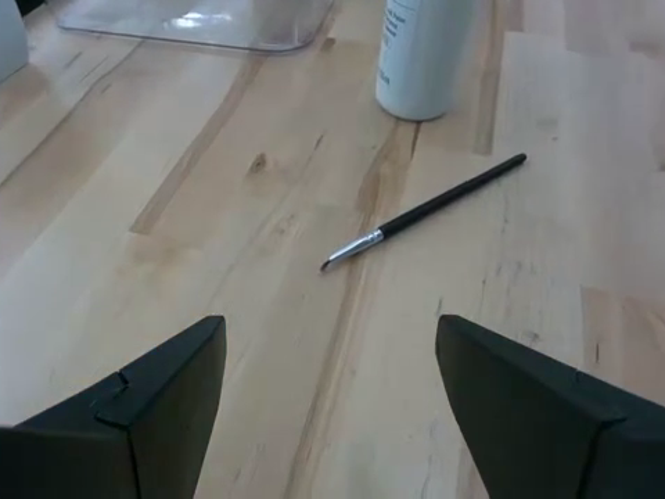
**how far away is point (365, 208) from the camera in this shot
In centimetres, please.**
~23.3 centimetres.

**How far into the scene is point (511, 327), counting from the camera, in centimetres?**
~19.3 centimetres.

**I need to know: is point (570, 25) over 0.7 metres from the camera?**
Nope.

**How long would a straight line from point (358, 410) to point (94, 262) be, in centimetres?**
~14.1 centimetres.

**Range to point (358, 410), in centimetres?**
~16.9 centimetres.

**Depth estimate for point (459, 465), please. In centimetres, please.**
~15.9 centimetres.

